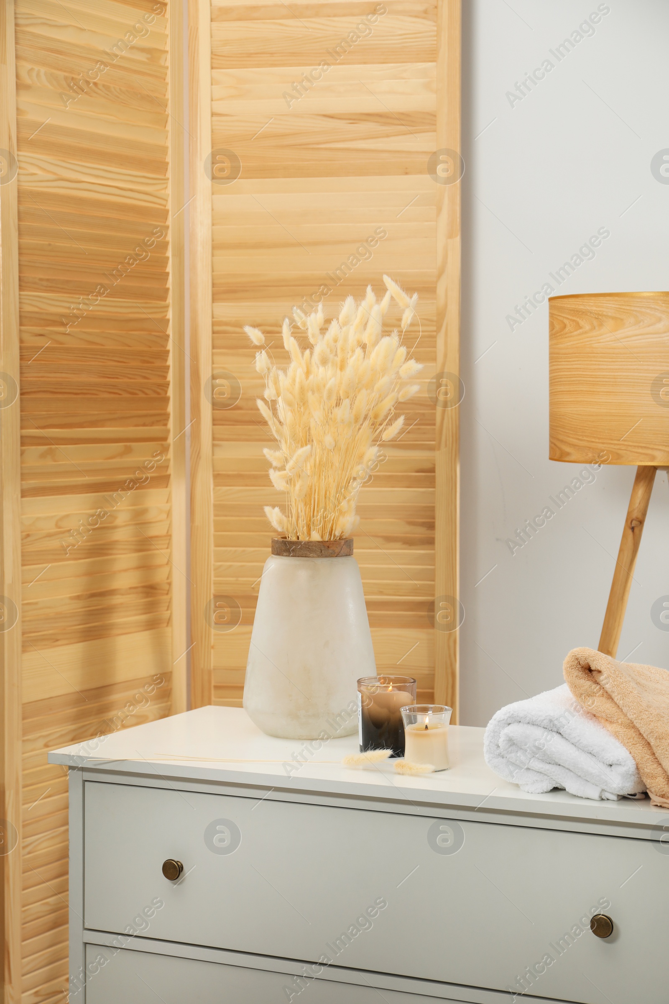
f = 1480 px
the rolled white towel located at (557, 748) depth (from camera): 1.6 m
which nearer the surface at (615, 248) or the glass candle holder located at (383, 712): The glass candle holder located at (383, 712)
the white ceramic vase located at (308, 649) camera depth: 1.9 m
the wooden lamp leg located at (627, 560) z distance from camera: 2.0 m
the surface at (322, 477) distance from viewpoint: 1.9 m
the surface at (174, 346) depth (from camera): 2.3 m
